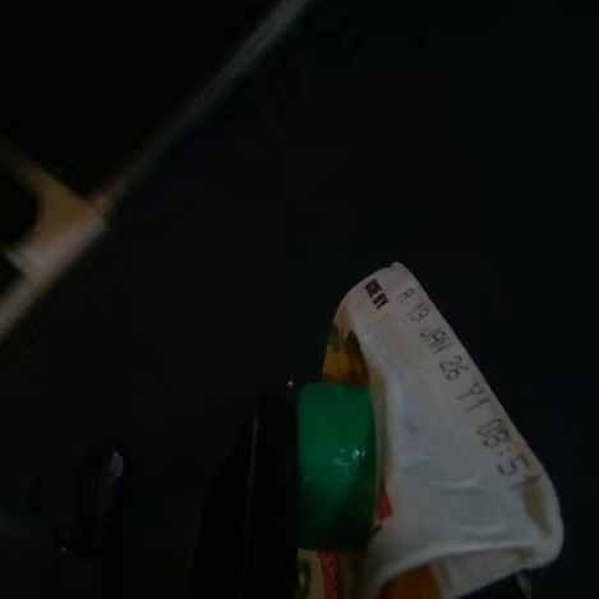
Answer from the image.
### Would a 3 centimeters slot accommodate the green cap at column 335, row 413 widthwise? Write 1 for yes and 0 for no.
1

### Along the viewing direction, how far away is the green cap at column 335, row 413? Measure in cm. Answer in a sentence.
The green cap at column 335, row 413 lies at roughly 9.2 centimeters from the camera.

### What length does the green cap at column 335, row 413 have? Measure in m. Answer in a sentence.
Measured along its longest side, the green cap at column 335, row 413 is about 0.028 meters.

